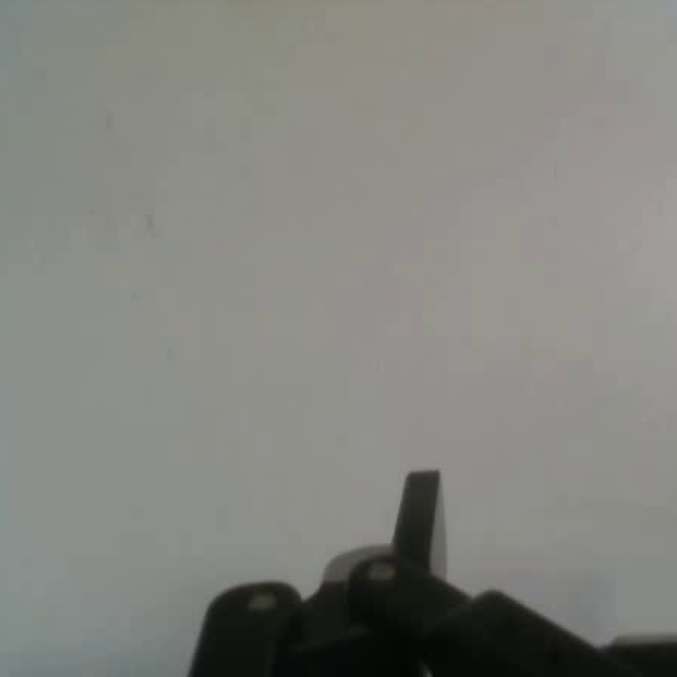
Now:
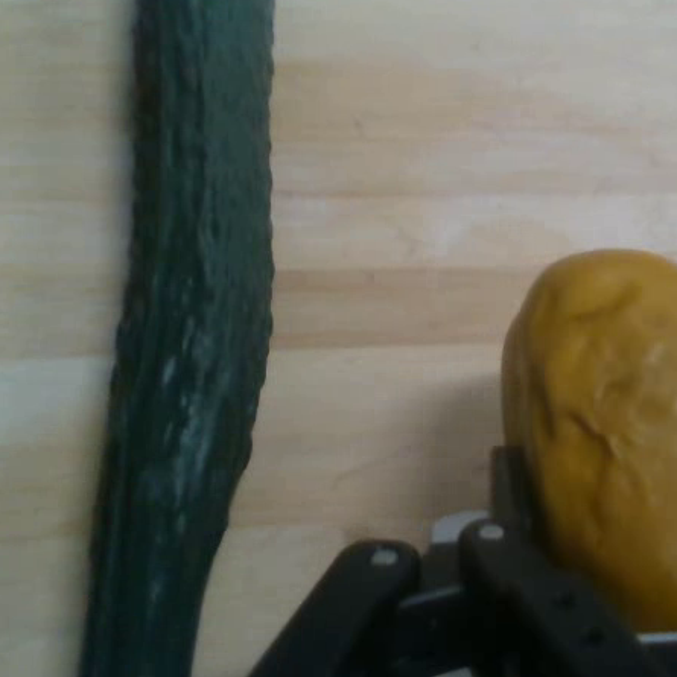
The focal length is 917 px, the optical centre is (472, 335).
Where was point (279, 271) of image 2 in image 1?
out of view
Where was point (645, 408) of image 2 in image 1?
out of view
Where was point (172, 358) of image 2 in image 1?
out of view
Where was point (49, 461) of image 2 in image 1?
out of view
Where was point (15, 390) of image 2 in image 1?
out of view
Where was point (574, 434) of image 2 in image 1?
out of view
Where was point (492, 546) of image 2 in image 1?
on the gripper
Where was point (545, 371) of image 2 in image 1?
out of view
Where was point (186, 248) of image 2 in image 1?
out of view
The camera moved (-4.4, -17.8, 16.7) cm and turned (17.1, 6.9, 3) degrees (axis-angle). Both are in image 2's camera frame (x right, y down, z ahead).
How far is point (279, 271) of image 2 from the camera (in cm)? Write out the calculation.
Same point in image 1: out of view, so can't triangulate
Depth ≈ 25.8 cm
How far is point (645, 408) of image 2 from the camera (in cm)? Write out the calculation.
Same point in image 1: out of view, so can't triangulate
Depth ≈ 15.1 cm
